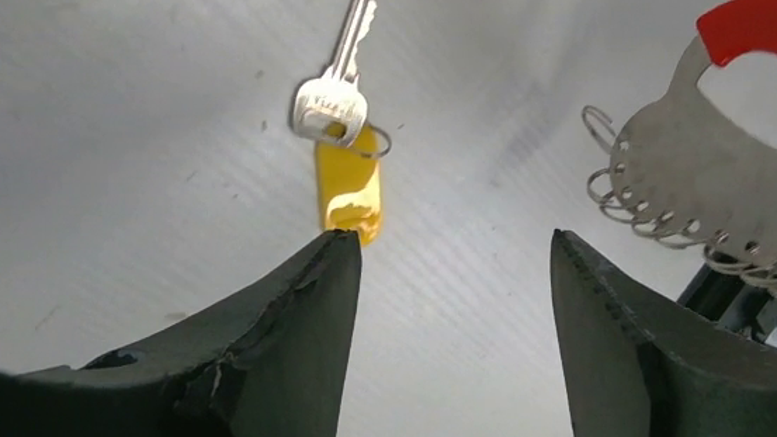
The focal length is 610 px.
Q: Choose right or left: where is the key relative to the gripper jaws in the photo?
A. left
B. right
A: A. left
Q: Considering only the image's vertical axis, to reach the yellow plastic tag, which way does the key need to move?
A. up
B. down
A: B. down
Q: Looking across the image horizontally, which side of the yellow plastic tag are the gripper fingers on?
A. right
B. left
A: A. right
